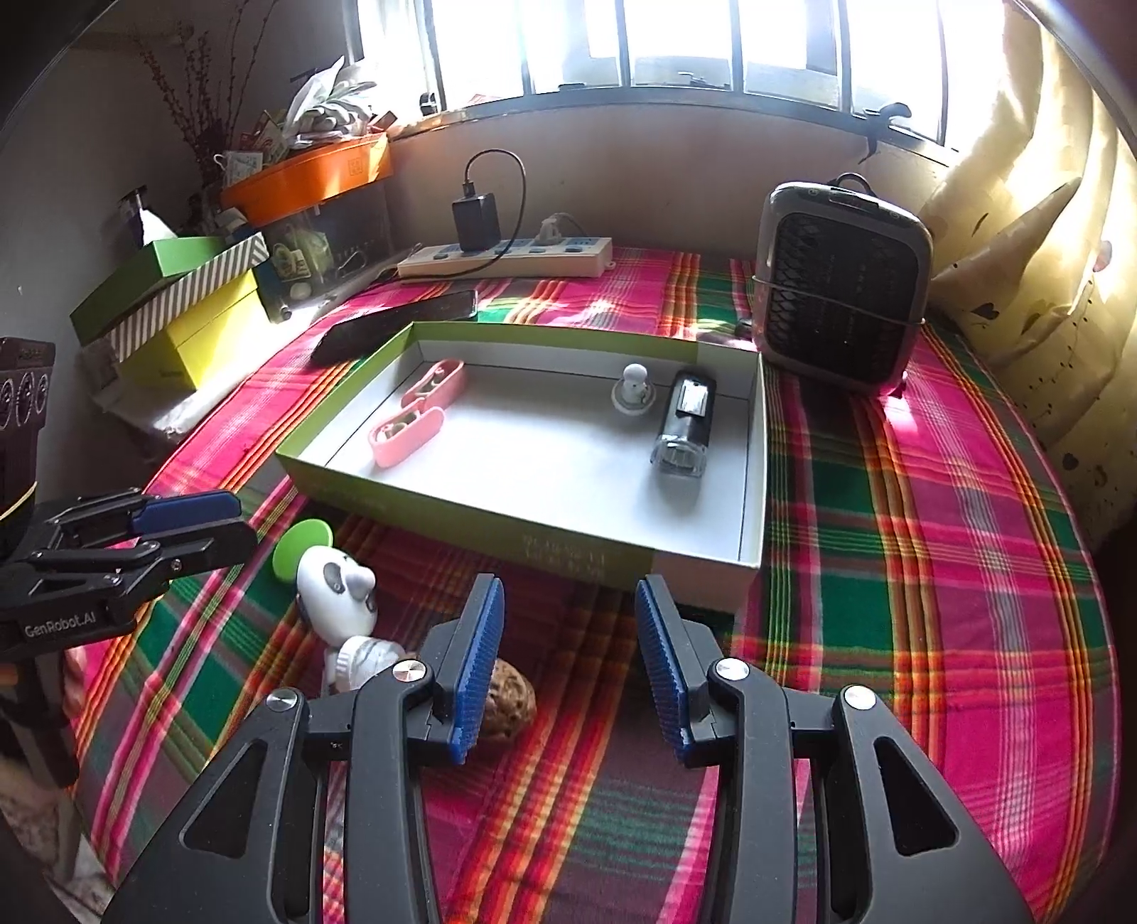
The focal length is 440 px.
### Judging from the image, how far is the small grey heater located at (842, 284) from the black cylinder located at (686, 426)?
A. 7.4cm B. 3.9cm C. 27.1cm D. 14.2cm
D

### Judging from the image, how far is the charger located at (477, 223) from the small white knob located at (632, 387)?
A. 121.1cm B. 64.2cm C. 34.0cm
C

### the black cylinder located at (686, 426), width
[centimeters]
2.4cm

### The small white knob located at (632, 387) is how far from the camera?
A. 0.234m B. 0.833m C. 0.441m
A

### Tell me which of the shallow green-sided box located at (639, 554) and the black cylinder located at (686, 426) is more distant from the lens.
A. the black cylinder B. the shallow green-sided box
A

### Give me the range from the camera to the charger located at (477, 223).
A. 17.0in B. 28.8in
A

